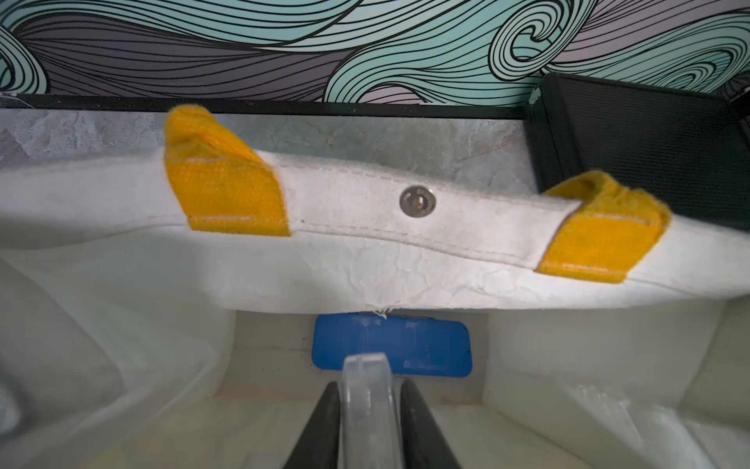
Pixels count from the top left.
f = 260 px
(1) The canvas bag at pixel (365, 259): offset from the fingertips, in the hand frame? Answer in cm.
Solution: Left by 0.2 cm; up by 3.0 cm; forward by 3.5 cm
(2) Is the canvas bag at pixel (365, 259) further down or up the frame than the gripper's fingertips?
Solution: Up
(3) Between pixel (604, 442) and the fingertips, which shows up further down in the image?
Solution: Pixel (604, 442)
